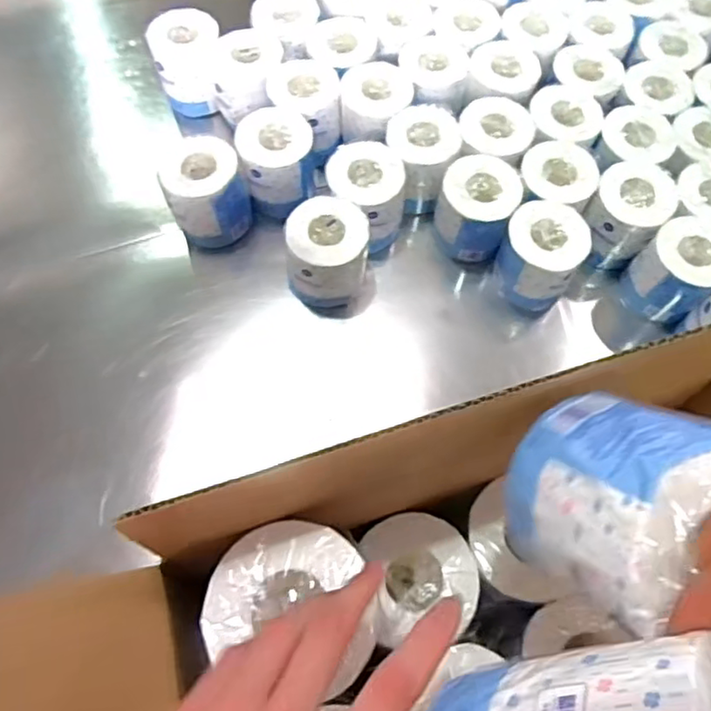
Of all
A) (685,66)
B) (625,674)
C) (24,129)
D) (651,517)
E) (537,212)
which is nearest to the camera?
(625,674)

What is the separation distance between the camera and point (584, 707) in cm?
20.0

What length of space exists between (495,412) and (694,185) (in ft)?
1.789

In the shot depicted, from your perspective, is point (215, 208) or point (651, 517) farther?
point (215, 208)

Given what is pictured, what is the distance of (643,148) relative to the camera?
0.788 metres

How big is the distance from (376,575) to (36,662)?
0.170 meters

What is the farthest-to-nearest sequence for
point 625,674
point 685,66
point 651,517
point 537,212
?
1. point 685,66
2. point 537,212
3. point 651,517
4. point 625,674

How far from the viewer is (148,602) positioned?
359 mm

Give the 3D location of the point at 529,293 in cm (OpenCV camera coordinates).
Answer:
(21.8, -7.8, 77.5)

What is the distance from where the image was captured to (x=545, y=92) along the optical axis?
2.689 feet

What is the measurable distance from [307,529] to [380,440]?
71mm

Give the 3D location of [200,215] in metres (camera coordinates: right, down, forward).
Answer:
(-0.192, -0.173, 0.773)

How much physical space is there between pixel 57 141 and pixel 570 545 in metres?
1.546

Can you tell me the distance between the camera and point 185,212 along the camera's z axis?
0.771 m

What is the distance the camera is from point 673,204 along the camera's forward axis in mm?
748

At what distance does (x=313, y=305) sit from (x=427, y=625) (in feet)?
1.924

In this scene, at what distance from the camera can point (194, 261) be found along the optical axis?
842mm

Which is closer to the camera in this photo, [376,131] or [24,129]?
[376,131]

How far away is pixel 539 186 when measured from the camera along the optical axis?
0.767 metres

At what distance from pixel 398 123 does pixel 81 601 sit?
658 mm

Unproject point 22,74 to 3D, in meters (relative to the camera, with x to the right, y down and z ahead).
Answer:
(-0.703, -0.594, 1.316)

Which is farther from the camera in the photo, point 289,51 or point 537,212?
point 289,51

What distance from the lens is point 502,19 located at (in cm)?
87.7
